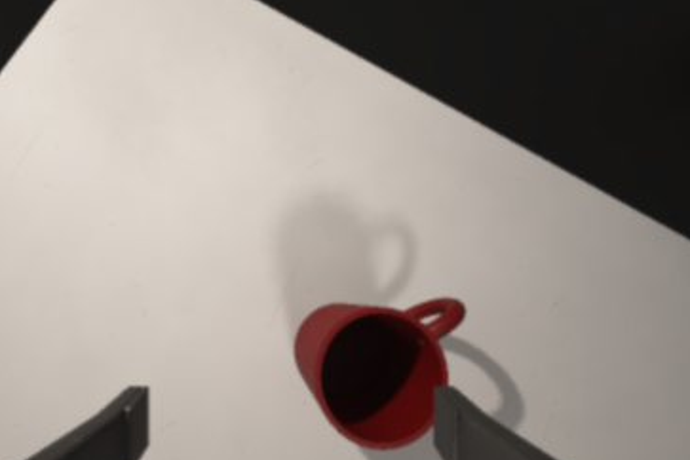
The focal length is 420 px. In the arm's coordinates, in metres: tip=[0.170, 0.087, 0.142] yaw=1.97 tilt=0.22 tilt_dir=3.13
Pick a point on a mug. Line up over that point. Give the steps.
Mug: at (377, 367)
Going straight down, the gripper lands at: (268, 345)
Offset right in the image ≈ 0.076 m
Offset up in the image ≈ -0.016 m
Image right, in the arm's axes = (cos(yaw), sin(yaw)) = (cos(1.97), sin(1.97)) = (-0.389, 0.921)
Image up, in the arm's axes = (-sin(yaw), cos(yaw)) = (-0.921, -0.389)
Move = offset right × image right + offset up × image up = 0.076 × (-0.389, 0.921) + (-0.016) × (-0.921, -0.389) = (-0.015, 0.076) m
Goal = tip + move = (0.170, 0.087) + (-0.015, 0.076) = (0.155, 0.163) m
Length of the move = √((-0.015)² + 0.076²) = 0.077 m
Lined up already (within 0.02 m)? 0.077 ≥ 0.02, so no
